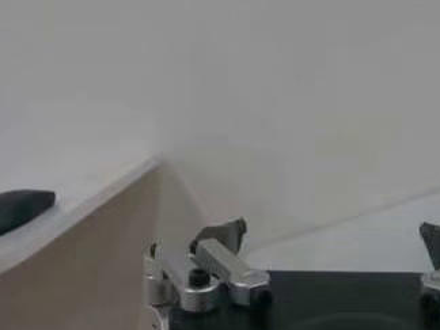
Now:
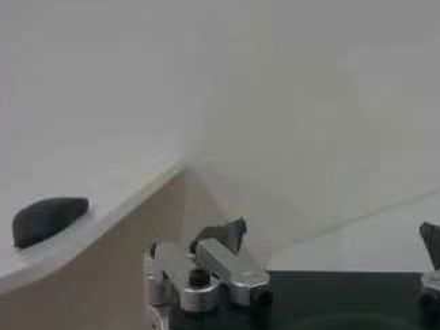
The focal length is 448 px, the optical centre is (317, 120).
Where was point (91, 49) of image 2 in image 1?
[67, 37]
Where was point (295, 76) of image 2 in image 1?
[277, 75]
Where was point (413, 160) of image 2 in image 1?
[393, 166]
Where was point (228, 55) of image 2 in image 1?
[209, 49]
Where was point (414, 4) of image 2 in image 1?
[401, 8]
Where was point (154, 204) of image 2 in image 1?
[126, 199]
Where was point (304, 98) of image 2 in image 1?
[285, 97]
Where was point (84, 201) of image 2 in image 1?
[51, 194]
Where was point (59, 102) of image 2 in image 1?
[31, 90]
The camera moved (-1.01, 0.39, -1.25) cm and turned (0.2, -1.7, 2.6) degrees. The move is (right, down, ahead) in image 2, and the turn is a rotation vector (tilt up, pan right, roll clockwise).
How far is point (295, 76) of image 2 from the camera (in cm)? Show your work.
Match in image 1: (277, 75)
Lens distortion: small
With the camera's turn undone = (277, 75) rotated by (-0.2, 1.7, -2.6) degrees = (288, 78)
Shift in x = 288 - 295 = -7 px, too small to triangulate
Depth ≈ 69.2 cm
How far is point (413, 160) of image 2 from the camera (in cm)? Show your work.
Match in image 1: (393, 166)
Lens distortion: small
With the camera's turn undone = (393, 166) rotated by (-0.2, 1.7, -2.6) degrees = (409, 164)
Shift in x = 409 - 413 = -4 px, too small to triangulate
Depth ≈ 71.4 cm
